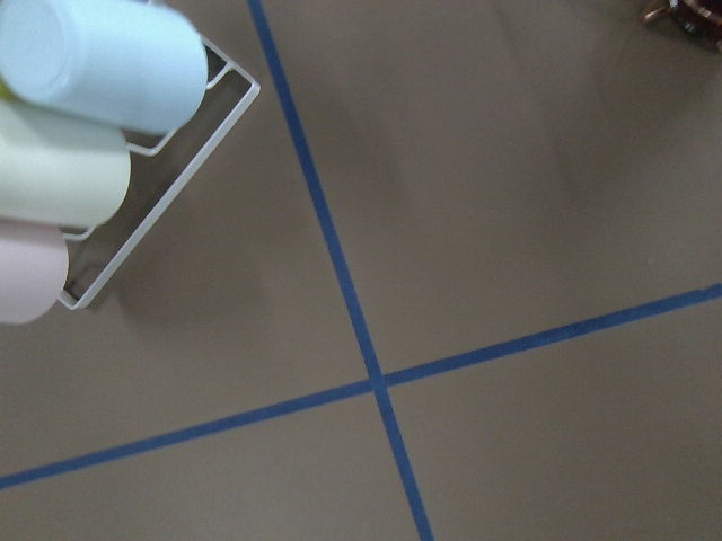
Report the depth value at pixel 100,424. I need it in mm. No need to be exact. approx. 413 mm
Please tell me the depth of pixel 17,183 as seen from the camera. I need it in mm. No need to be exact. approx. 254 mm
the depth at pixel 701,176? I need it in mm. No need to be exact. approx. 353 mm
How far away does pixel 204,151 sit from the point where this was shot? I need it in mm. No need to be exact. approx. 386 mm
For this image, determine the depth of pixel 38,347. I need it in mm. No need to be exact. approx. 417 mm
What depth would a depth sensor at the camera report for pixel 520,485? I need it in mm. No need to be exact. approx. 377 mm
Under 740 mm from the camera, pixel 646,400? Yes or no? yes
